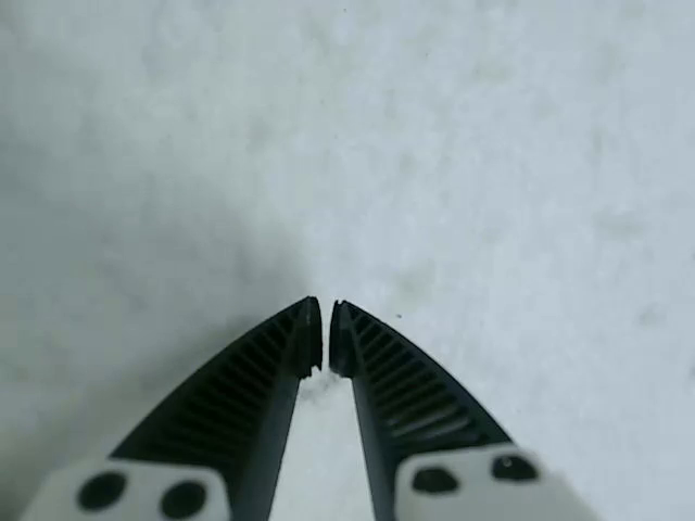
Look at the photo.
(1) The spot at pixel (557, 429) or the spot at pixel (292, 322), which one's closer?
Solution: the spot at pixel (292, 322)
(2) The spot at pixel (35, 183) or the spot at pixel (586, 52), which one's closer?
Solution: the spot at pixel (35, 183)
(3) The spot at pixel (605, 21) or the spot at pixel (30, 487), which one's closer?
Solution: the spot at pixel (30, 487)
(4) Check whether the distance from the camera to the spot at pixel (388, 299) exceeds 100 millimetres.
Solution: yep
(5) Could you work out the distance between the spot at pixel (605, 21) and the spot at pixel (30, 487)? No need to be exact.
Solution: 215 millimetres
